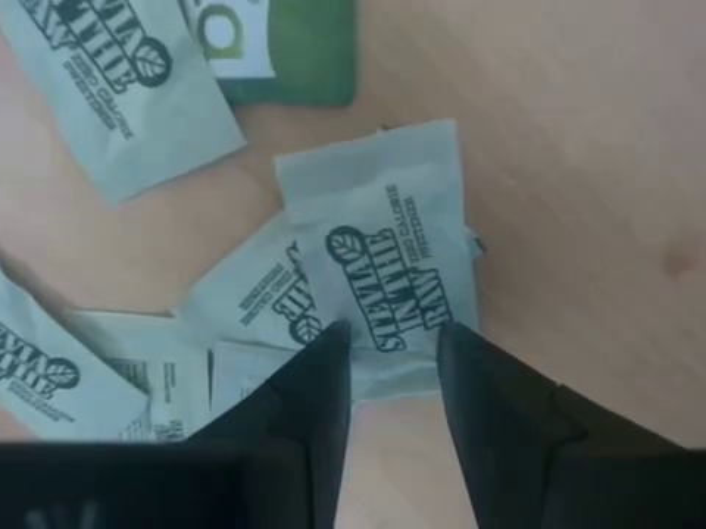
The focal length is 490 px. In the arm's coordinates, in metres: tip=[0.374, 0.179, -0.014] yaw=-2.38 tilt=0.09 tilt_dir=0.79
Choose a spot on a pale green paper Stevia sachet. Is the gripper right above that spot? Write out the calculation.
Pale green paper Stevia sachet: pixel (383, 250)
Going straight down, the gripper lands at: (397, 345)
Gap right in the picture ≈ -0.004 m
Gap up in the picture ≈ 0.023 m
Picture right, in the arm's axes = (cos(yaw), sin(yaw)) = (cos(-2.38), sin(-2.38)) = (-0.724, -0.690)
Picture up, in the arm's axes = (-sin(yaw), cos(yaw)) = (0.690, -0.724)
Move = gap right × picture right + gap up × picture up = -0.004 × (-0.724, -0.690) + 0.023 × (0.690, -0.724) = (0.019, -0.014) m
Target = tip + move = (0.374, 0.179) + (0.019, -0.014) = (0.393, 0.165) m
Length of the move = √(0.019² + (-0.014)²) = 0.024 m
Lined up (within 0.02 m)? 0.024 ≥ 0.02, so no
